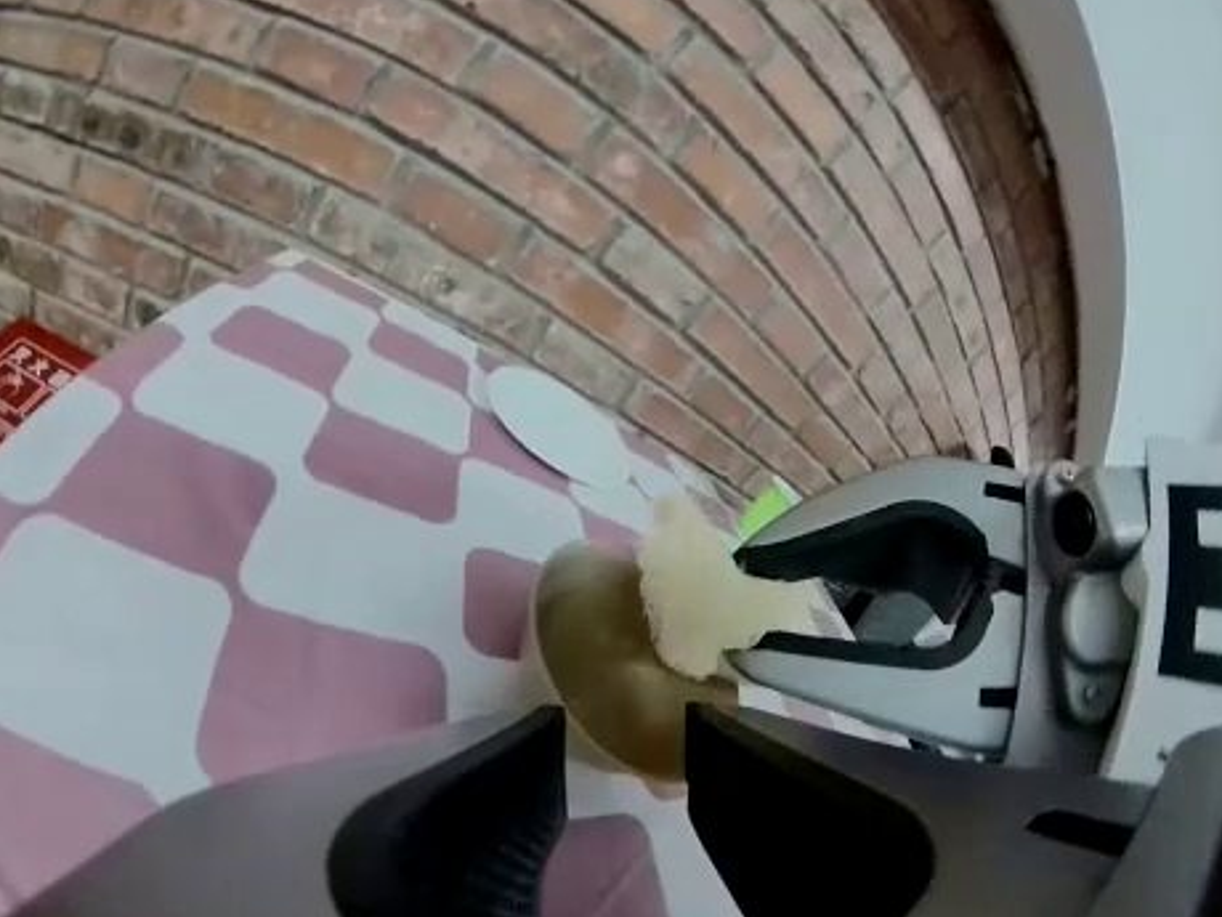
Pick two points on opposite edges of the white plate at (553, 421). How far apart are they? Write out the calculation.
Physical size ≈ 15.9 cm
Edge pixels: (492, 376), (628, 478)
Size in pixels = √((628 - 492)² + (478 - 376)²) = 170 px
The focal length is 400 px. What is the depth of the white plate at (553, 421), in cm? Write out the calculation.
Distance from the camera = focal length · physical size / size in pixels = 400 · 15.9 / 170 = 37.4 cm
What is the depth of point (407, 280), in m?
0.325
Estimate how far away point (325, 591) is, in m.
0.140
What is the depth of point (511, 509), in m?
0.254
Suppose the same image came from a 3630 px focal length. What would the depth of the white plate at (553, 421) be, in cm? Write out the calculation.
Distance from the camera = focal length · physical size / size in pixels = 3630 · 15.9 / 170 = 339.5 cm
